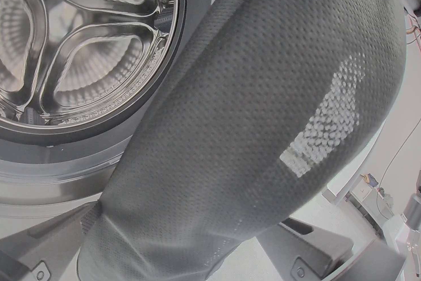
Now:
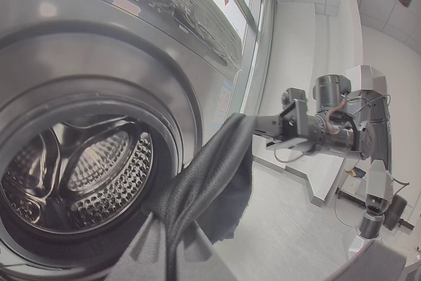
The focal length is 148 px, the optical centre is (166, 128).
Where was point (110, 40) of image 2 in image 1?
out of view
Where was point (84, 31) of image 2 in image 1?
out of view
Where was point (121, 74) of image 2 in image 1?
out of view
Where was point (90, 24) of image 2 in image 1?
out of view
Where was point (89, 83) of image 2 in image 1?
out of view
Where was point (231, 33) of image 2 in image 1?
out of view
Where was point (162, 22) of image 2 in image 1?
out of view
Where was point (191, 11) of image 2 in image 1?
out of view
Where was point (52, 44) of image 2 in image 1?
out of view
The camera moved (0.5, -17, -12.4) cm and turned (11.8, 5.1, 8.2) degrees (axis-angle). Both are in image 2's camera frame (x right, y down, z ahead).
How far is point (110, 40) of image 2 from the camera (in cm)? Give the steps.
In image 1: out of view, so can't triangulate
Depth ~ 13.7 cm
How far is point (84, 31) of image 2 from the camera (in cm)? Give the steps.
In image 1: out of view, so can't triangulate
Depth ~ 11.5 cm
